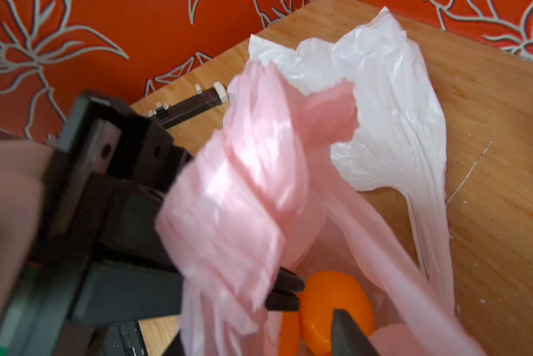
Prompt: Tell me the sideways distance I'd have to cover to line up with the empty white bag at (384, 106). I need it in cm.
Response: right by 16.3 cm

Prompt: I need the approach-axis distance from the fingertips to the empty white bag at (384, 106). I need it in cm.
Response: about 32.9 cm

